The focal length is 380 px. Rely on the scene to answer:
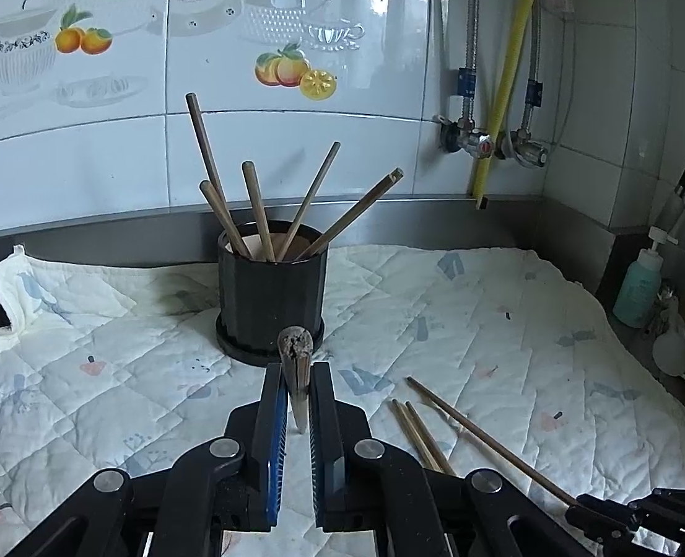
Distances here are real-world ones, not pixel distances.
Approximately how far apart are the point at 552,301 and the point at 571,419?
23.6 cm

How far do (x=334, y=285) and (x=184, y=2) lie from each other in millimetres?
386

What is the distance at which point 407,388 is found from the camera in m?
0.35

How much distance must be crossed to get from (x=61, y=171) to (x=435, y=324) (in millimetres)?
472

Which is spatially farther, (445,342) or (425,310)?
(425,310)

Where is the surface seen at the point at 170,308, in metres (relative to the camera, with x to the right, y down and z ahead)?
(-0.198, 0.036, 0.407)

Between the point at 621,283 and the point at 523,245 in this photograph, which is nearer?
the point at 621,283

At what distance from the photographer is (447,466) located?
0.27 metres

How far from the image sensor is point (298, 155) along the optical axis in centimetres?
44.4

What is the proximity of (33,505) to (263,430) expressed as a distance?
0.25 meters

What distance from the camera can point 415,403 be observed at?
0.33 meters

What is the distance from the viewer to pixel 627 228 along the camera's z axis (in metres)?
0.55

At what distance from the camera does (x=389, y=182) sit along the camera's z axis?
0.26m

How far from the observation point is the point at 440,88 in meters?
0.48

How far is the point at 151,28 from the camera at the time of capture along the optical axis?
0.30 m

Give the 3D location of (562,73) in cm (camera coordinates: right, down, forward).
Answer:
(43.2, -38.3, 56.2)

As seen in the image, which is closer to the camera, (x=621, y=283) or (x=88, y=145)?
(x=88, y=145)

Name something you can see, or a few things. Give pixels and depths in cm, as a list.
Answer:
- quilted cloth (456,327): 44.9 cm
- black holder (273,290): 32.7 cm
